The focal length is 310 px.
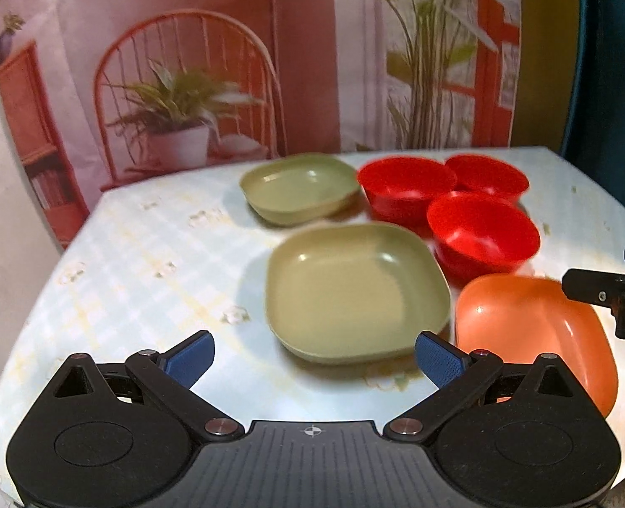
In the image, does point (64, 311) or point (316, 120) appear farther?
point (316, 120)

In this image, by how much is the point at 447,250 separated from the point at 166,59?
586 mm

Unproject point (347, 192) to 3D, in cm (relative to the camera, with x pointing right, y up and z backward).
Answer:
(4.8, 8.4, -42.2)

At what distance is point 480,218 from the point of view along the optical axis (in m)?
0.33

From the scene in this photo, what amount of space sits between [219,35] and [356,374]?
581mm

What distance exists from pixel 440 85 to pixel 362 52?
0.17 m

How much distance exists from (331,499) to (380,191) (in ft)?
1.29

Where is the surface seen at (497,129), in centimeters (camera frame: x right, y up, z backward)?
(42.0, 28.4, -58.0)

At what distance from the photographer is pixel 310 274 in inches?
12.89

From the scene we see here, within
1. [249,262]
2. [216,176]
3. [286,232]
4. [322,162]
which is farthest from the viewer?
[216,176]

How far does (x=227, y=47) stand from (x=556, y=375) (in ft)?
2.06

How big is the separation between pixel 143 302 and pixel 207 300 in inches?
3.29

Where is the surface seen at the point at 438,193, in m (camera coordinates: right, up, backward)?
(0.161, 0.078, -0.372)

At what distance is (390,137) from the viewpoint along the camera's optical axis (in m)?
0.62

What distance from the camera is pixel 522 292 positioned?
0.25 metres

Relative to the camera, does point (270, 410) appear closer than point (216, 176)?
Yes

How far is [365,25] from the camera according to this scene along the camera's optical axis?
0.45 meters

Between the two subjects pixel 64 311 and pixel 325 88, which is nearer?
pixel 64 311

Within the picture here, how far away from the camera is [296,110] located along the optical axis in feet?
1.90

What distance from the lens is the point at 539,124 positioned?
592 millimetres

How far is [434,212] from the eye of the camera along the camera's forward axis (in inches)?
12.49

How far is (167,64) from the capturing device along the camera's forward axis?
1.568ft

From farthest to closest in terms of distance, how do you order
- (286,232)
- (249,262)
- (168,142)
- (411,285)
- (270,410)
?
(168,142)
(286,232)
(249,262)
(411,285)
(270,410)
